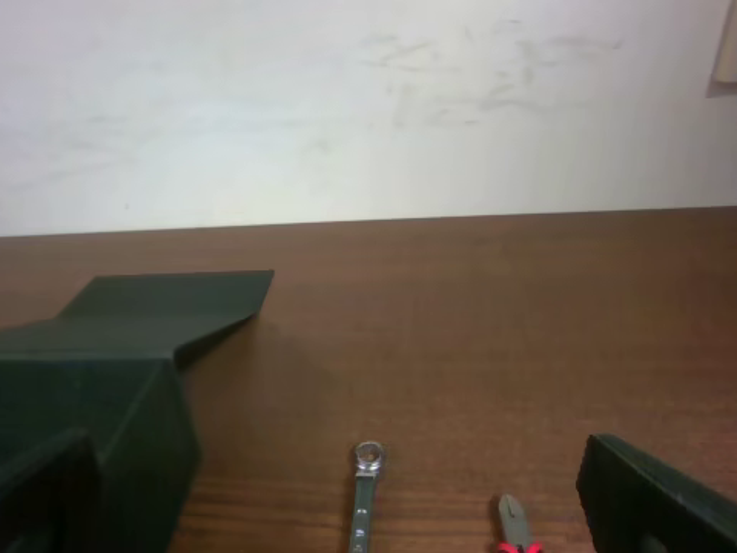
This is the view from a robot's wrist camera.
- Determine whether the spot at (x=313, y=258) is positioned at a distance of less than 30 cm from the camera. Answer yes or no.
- No
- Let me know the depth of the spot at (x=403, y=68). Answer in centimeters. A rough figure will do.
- 56 cm
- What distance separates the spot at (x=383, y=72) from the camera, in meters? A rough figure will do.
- 0.56 m
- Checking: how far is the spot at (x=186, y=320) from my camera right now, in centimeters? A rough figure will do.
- 46 cm
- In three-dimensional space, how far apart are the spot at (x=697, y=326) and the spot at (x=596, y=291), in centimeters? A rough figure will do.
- 8 cm
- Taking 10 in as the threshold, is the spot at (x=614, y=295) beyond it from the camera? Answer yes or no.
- Yes
